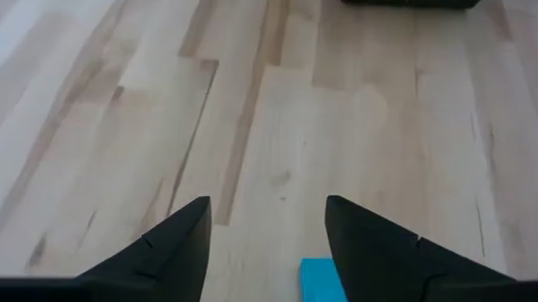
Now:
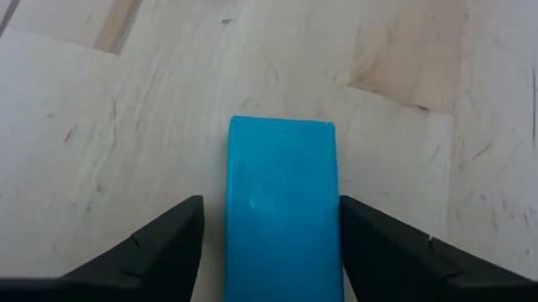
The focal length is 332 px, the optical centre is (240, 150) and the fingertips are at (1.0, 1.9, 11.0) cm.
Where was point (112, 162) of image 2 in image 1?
[231, 289]
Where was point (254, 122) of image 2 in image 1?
[316, 263]
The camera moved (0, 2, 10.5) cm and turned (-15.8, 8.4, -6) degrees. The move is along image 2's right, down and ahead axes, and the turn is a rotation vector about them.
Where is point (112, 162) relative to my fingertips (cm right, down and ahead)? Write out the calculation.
Same point in image 1: (231, 289)
Lens distortion: small
With the camera's turn undone = (231, 289) rotated by (15.8, -8.4, 6) degrees = (175, 188)
Disparity in x = 175 − 112 = 63 px
Pixels from centre = 175 − 240 = -65 px
Depth = (focal length × move right − pixels from centre × move ahead) / disparity = (332 × 0 − (-65) × 10.5) / 63 = (0 − (-682.5)) / 63 = 682.5 / 63 = 10.8 cm
Right of the camera = (x − centre x) × depth / focal length = (112 − 240) × 10.8 / 332 = -4.2 cm
Down from the camera = (y − centre y) × depth / focal length = (162 − 150) × 10.8 / 332 = 0.4 cm
From the fingertips = (right, down, depth) − fingertips = (-4.2, 0.4, 10.8) − (1.0, 1.9, 11.0) = (-5.2, -1.5, -0.2) cm
Would the fingertips close on that exact spot? no
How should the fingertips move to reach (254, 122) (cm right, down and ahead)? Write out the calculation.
Same point in image 1: (316, 263)
Lens distortion: small
With the camera's turn undone = (316, 263) rotated by (15.8, -8.4, 6) degrees = (257, 170)
Disparity in y = 170 − 122 = 48 px
Pixels from centre = 170 − 150 = 20 px
Depth = (focal length × move down − pixels from centre × move ahead) / disparity = (332 × 2 − 20 × 10.5) / 48 = (664 − 210) / 48 = 454 / 48 = 9.5 cm
Right of the camera = (x − centre x) × depth / focal length = (254 − 240) × 9.5 / 332 = 0.4 cm
Down from the camera = (y − centre y) × depth / focal length = (122 − 150) × 9.5 / 332 = -0.8 cm
From the fingertips = (right, down, depth) − fingertips = (0.4, -0.8, 9.5) − (1.0, 1.9, 11.0) = (-0.6, -2.7, -1.5) cm
Would the fingertips close on that exact spot? no
